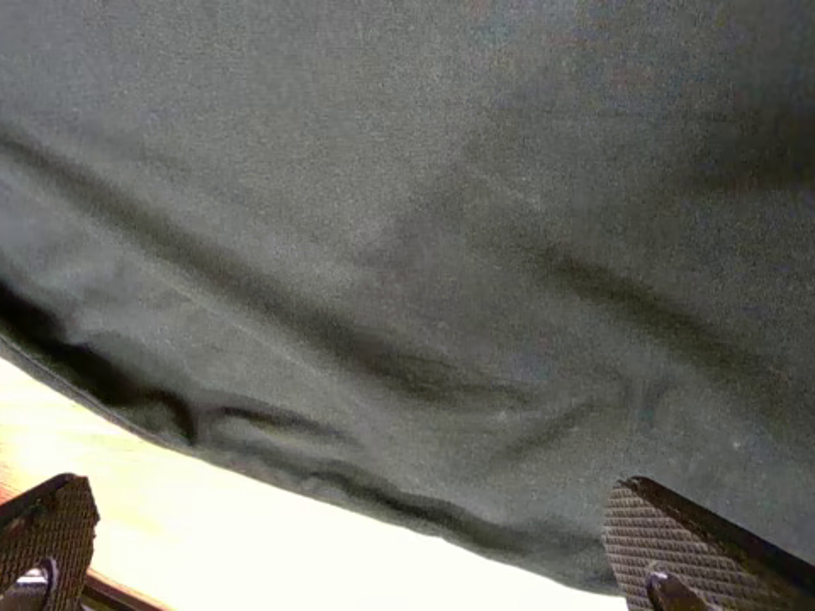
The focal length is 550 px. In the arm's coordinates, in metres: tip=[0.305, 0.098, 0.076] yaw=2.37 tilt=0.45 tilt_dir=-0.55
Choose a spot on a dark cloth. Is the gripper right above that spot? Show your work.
Dark cloth: pixel (447, 255)
Where the gripper would land: (477, 289)
Error right in the image ≈ -0.010 m
Error up in the image ≈ 0.009 m
Image right, in the arm's axes = (cos(yaw), sin(yaw)) = (cos(2.37), sin(2.37)) = (-0.717, 0.697)
Image up, in the arm's axes = (-sin(yaw), cos(yaw)) = (-0.697, -0.717)
Move = error right × image right + error up × image up = -0.010 × (-0.717, 0.697) + 0.009 × (-0.697, -0.717) = (0.001, -0.013) m
New position = tip + move = (0.305, 0.098) + (0.001, -0.013) = (0.306, 0.085) m
Distance to move = √(0.001² + (-0.013)²) = 0.013 m
Lined up (within 0.02 m)? 0.013 < 0.02, so yes
